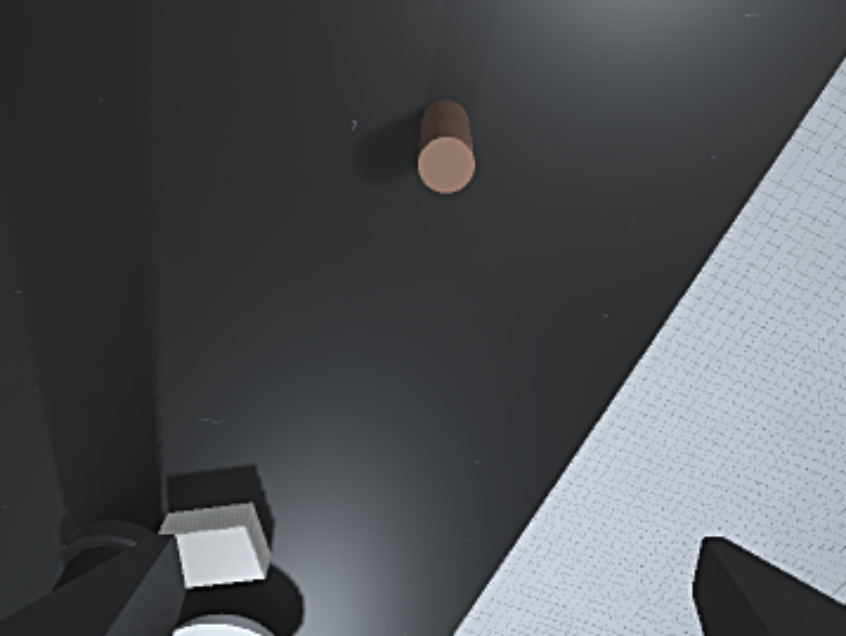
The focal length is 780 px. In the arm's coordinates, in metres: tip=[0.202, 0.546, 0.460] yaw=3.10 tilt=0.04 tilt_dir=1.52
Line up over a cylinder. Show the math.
Cylinder: pixel (445, 147)
Going straight down, the gripper lands at: (438, 86)
Gap right in the image ≈ 0.004 m
Gap up in the image ≈ -0.013 m
Image right, in the arm's axes = (cos(yaw), sin(yaw)) = (cos(3.10), sin(3.10)) = (-0.999, 0.042)
Image up, in the arm's axes = (-sin(yaw), cos(yaw)) = (-0.042, -0.999)
Move = gap right × image right + gap up × image up = 0.004 × (-0.999, 0.042) + (-0.013) × (-0.042, -0.999) = (-0.003, 0.013) m
New position = tip + move = (0.202, 0.546) + (-0.003, 0.013) = (0.199, 0.559) m
Distance to move = √((-0.003)² + 0.013²) = 0.013 m
Already lined up (within 0.02 m)? 0.013 < 0.02, so yes
